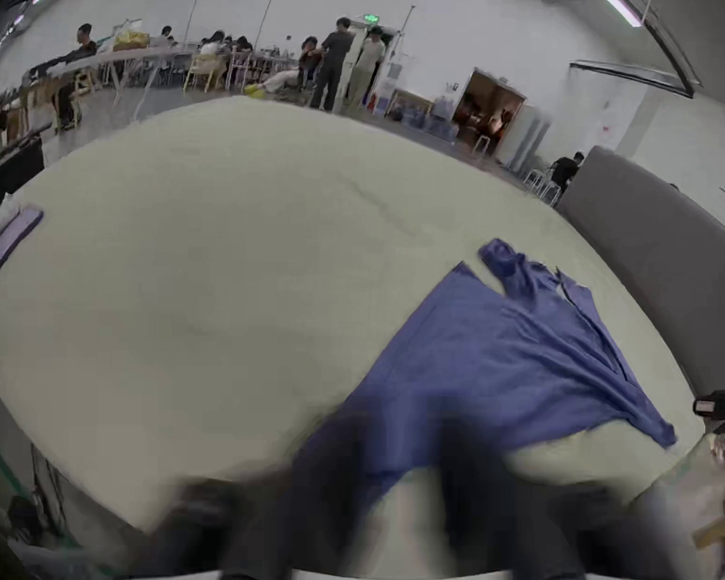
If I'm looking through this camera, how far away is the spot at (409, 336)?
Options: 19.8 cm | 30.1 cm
30.1 cm
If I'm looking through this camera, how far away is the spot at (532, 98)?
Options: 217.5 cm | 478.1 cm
478.1 cm
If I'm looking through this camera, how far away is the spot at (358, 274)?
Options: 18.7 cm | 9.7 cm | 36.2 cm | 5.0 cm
36.2 cm
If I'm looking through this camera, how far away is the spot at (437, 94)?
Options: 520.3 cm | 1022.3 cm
520.3 cm
